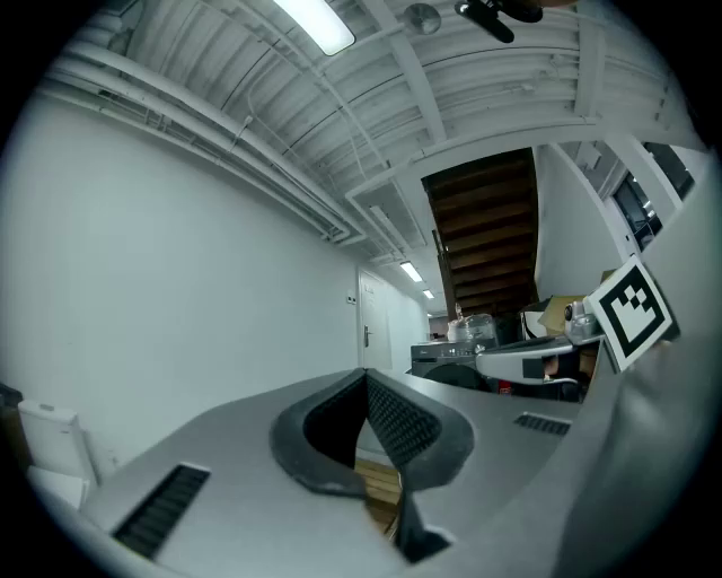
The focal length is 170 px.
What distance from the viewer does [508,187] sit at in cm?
134.9

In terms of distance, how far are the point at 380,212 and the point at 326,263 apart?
2.949 feet

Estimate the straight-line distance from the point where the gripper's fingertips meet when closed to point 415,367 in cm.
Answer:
122.5

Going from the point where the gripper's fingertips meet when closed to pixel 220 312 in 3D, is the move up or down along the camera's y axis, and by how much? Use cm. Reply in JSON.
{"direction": "down", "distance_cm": 12.5}

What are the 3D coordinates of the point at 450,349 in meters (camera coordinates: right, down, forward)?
(0.593, 0.421, 1.029)

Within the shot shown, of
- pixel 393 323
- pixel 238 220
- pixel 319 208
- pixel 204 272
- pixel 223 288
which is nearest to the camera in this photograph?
pixel 204 272

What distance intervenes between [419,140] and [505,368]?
194.0 centimetres

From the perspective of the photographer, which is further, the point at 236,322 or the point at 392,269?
the point at 392,269

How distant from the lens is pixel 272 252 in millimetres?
1455

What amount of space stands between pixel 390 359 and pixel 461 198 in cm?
283.4

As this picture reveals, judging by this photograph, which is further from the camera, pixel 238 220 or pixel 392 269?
pixel 392 269

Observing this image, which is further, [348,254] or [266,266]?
[348,254]

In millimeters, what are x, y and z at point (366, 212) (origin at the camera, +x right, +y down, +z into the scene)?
(45, -851, 1866)

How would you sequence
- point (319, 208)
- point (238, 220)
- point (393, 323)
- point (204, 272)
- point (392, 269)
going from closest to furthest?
point (204, 272) < point (238, 220) < point (319, 208) < point (393, 323) < point (392, 269)

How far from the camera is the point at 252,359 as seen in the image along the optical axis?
1.107 metres

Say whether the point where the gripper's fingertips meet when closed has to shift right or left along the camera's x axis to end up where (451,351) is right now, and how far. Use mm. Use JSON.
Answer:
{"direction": "right", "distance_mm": 591}

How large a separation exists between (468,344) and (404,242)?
73.80 inches

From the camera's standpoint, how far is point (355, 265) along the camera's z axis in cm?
269.0

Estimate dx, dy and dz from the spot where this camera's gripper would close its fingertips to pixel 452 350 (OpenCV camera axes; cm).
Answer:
(59.7, 37.3, 90.8)

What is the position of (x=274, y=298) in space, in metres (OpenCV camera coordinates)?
(-0.767, 0.105, 1.397)

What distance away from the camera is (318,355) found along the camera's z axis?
1.689 metres

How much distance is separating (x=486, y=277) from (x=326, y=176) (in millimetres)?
2427

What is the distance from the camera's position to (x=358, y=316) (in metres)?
2.457

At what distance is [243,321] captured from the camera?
1.117 m

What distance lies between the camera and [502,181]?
1379 millimetres

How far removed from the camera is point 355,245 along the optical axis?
2.812m

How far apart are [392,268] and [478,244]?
2.160m
